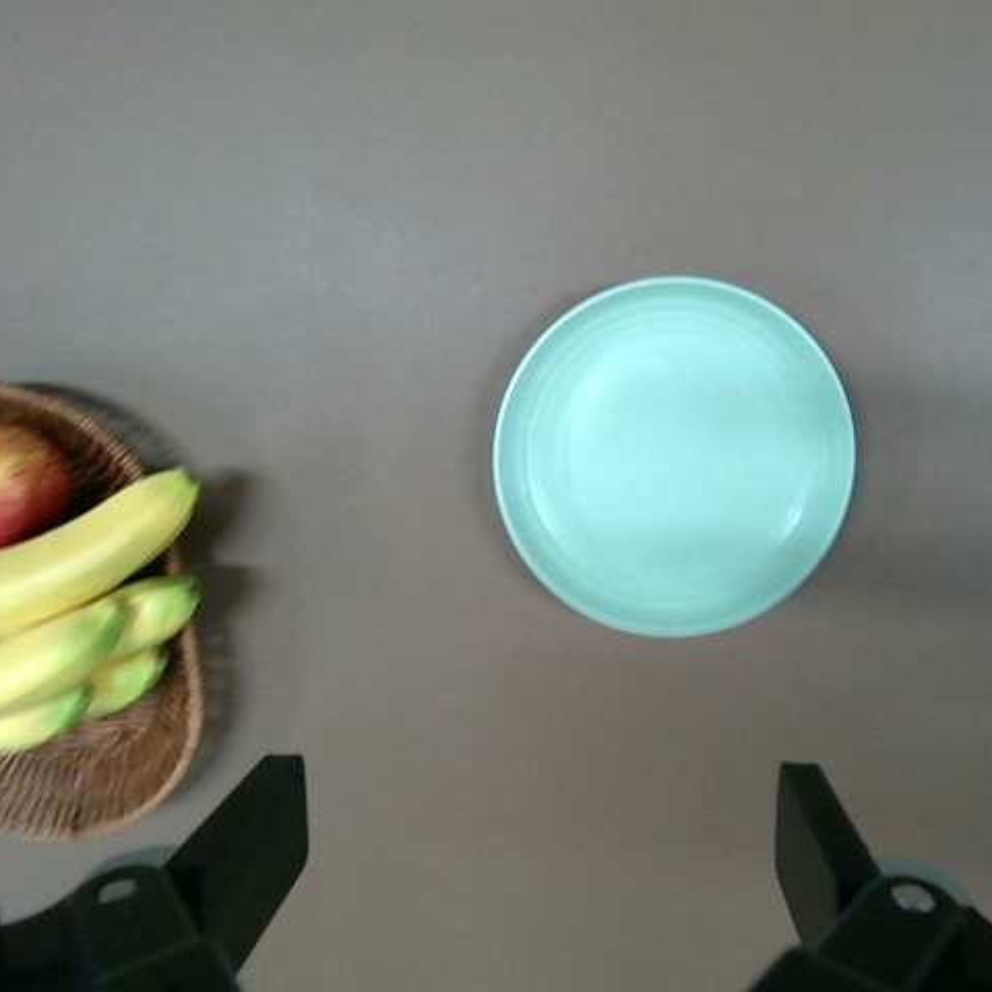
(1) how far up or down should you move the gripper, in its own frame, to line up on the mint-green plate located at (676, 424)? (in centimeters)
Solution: 8.2 cm up
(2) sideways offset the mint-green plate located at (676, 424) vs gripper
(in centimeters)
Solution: 5.7 cm right
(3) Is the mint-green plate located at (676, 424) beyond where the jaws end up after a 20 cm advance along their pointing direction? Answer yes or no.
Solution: yes
